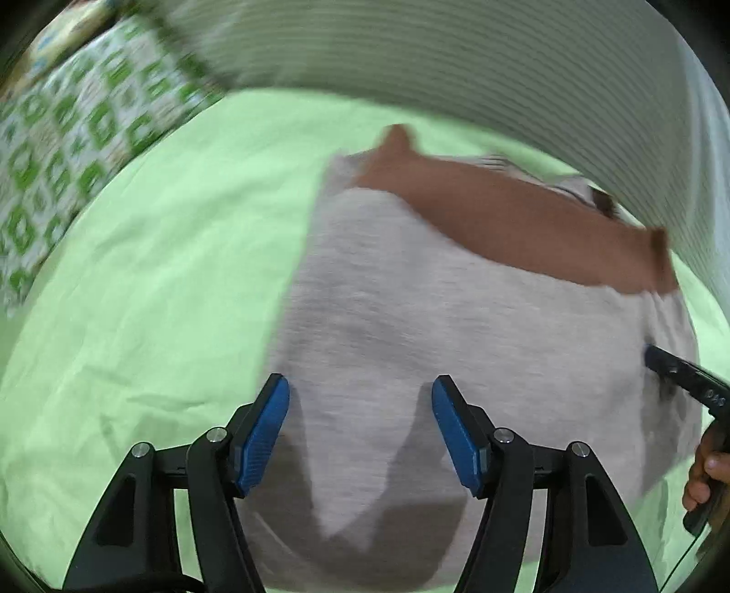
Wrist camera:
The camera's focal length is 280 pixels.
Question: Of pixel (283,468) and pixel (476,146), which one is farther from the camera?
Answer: pixel (476,146)

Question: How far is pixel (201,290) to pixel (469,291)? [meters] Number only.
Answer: 0.16

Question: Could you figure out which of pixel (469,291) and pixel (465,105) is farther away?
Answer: pixel (465,105)

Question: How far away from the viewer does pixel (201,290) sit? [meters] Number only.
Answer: 0.15

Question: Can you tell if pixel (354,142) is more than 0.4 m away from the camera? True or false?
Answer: False

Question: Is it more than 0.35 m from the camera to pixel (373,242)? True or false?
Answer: False

